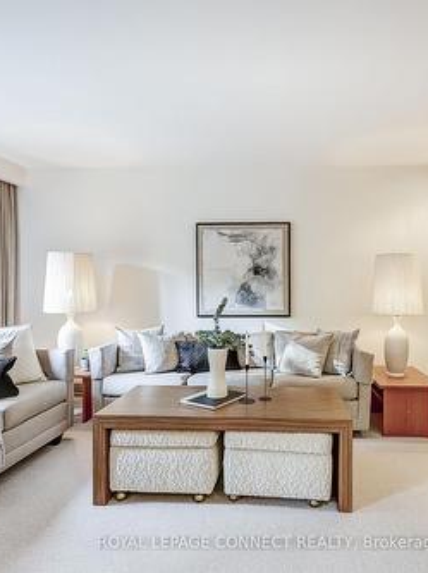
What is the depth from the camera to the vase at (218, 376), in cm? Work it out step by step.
Opposite edges: (217, 348), (217, 398)
Physical size across the line of sight: about 32.1 cm
Size in the image = 398 - 348 = 50 px
Focal length: about 430 px
Depth = focal length * physical size / size in the image = 430 * 32.1 / 50 = 276.1 cm
